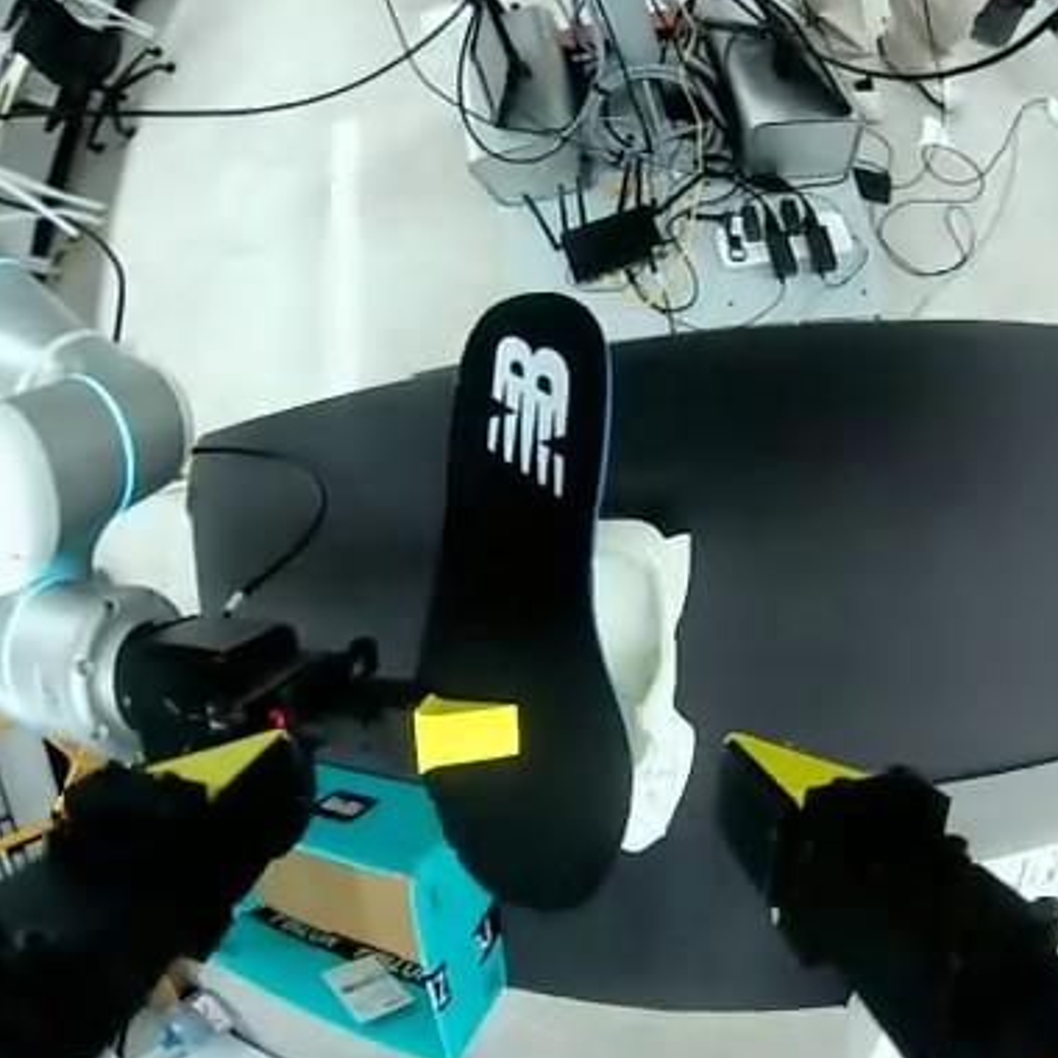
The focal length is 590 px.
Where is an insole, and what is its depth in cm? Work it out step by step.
Pixel: (533, 822)
Opposite edges: (429, 608), (590, 599)
Apparent span = √((590 - 429)² + (608 - 599)²) = 161 px
Actual span ≈ 6.2 cm
Depth = focal length · actual span / apparent span = 590 · 6.2 / 161 = 22.7 cm
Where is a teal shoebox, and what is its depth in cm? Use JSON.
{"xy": [371, 886], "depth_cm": 60.5}
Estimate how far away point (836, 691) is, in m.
0.423
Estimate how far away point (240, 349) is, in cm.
164.5
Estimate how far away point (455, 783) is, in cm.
23.0
